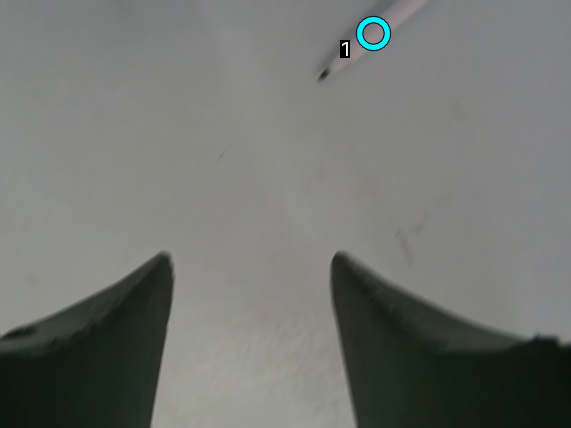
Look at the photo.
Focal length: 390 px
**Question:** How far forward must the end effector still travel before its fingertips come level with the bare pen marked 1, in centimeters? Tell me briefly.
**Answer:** 11.5cm in the pointing direction.

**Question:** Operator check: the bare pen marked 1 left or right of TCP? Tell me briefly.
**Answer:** Right, judging by the image.

